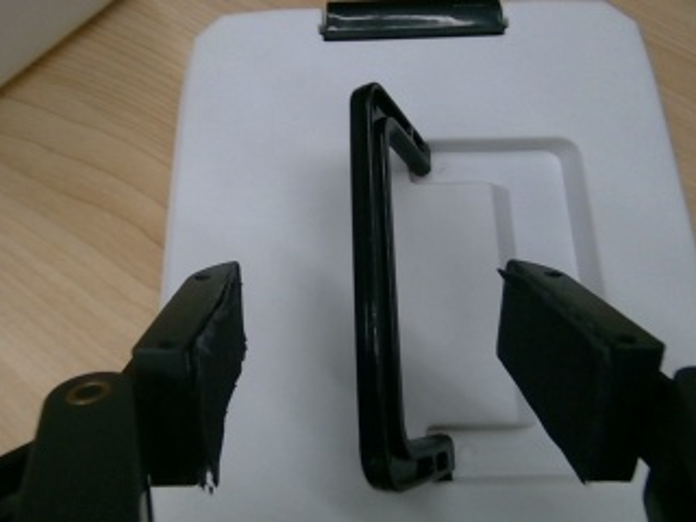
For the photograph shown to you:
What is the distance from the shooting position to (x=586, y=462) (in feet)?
0.244

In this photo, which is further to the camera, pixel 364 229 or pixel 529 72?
pixel 529 72

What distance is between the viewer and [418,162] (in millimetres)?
160

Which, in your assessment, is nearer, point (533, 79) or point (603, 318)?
point (603, 318)

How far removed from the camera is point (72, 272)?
18.1cm

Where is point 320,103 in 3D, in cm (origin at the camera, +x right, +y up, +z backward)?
(-1.0, 5.7, -17.2)

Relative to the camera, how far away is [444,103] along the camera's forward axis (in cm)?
17.1

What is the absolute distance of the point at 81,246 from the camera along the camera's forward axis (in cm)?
18.4

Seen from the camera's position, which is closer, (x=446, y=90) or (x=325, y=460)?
(x=325, y=460)

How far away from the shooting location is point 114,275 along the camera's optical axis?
18.1cm

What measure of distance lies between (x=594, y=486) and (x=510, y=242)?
7.6 cm

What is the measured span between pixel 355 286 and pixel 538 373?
45mm

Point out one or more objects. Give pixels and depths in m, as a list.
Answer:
- black handle (373,294): 0.113 m

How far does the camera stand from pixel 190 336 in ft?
0.231

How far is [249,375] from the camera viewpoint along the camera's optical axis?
14.5cm

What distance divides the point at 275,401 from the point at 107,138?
0.446 feet

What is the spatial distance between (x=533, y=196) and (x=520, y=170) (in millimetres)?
11

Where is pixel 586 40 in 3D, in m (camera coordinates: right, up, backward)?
(0.089, 0.083, -0.179)
